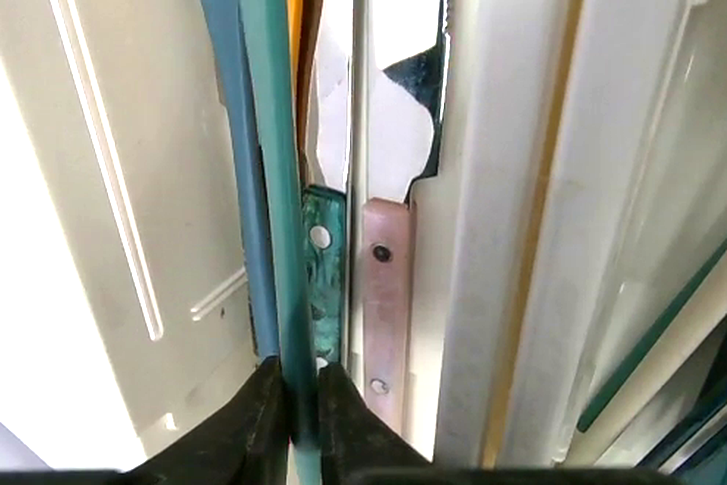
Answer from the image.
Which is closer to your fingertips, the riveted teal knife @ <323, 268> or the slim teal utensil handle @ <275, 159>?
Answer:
the riveted teal knife
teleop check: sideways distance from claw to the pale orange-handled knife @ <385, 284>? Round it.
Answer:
Something like 0.02 m to the right.
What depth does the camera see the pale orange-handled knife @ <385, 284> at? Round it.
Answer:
About 0.15 m.
